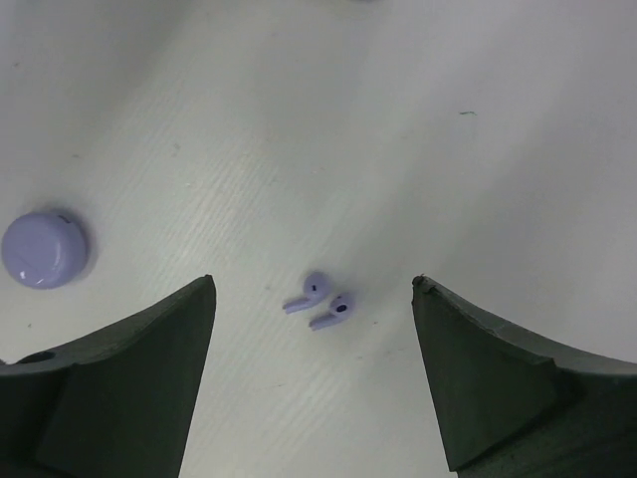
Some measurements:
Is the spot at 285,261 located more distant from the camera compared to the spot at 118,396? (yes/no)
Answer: yes
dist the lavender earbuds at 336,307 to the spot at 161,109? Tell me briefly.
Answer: Estimated: 16.2cm.
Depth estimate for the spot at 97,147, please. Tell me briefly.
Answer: The depth is 24.4cm.
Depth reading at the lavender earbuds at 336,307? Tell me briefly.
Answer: Estimated at 23.0cm.
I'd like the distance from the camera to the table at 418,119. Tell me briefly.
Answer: Around 22.9cm.
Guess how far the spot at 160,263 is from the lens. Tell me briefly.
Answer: Approximately 24.7cm.
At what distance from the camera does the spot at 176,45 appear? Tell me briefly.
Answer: 23.4cm from the camera.
